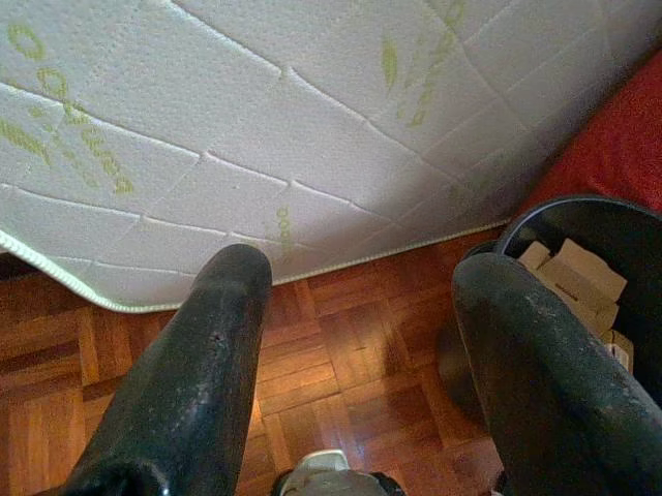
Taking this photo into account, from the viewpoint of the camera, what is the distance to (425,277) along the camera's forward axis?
2.370 feet

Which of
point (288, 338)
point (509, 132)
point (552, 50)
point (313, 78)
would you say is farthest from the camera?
point (288, 338)

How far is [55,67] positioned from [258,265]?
24.9cm

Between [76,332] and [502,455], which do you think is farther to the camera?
[76,332]

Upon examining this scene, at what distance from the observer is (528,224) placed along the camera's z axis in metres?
0.481

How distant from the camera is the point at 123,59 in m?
0.266

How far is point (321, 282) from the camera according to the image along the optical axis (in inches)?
27.94

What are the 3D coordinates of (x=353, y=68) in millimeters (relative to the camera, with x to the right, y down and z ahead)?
(16, -141, 333)

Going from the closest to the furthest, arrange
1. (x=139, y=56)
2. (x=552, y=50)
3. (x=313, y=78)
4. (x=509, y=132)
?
(x=139, y=56), (x=313, y=78), (x=552, y=50), (x=509, y=132)

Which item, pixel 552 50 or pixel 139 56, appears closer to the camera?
pixel 139 56

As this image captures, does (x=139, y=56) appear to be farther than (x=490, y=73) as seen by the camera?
No

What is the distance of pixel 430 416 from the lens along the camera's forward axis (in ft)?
2.084

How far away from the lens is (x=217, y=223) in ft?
1.549

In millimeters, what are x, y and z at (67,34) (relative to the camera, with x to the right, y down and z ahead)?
(-152, -122, 242)

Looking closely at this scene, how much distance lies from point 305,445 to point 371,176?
1.303 feet

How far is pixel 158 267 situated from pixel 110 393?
9.44 inches

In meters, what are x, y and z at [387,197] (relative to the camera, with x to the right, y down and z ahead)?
(0.070, -0.064, 0.549)

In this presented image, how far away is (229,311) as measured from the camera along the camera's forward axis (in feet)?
0.233

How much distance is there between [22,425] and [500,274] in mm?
737

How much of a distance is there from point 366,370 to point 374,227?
0.729ft

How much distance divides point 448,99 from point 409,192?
163 millimetres

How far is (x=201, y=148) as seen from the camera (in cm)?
35.8

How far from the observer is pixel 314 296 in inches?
27.53
